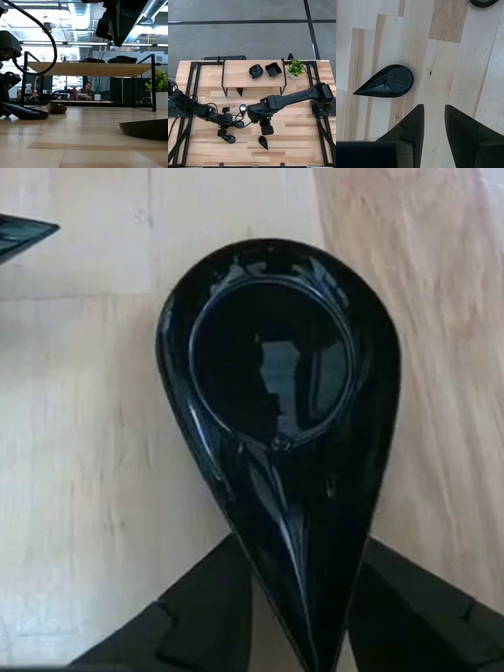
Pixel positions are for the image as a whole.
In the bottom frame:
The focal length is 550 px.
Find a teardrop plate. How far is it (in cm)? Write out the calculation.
Location: (279, 411)
Endpoints: (218, 502), (395, 413)
Apparent span = √((395 − 218)² + (502 − 413)²) = 198 px
Physical span ≈ 3.7 cm
Distance from the camera = focal length × physical span ÷ apparent span = 550 × 3.7 ÷ 198 = 10.3 cm
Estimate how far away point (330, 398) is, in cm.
10.0
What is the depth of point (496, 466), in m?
0.123
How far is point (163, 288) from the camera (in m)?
0.132
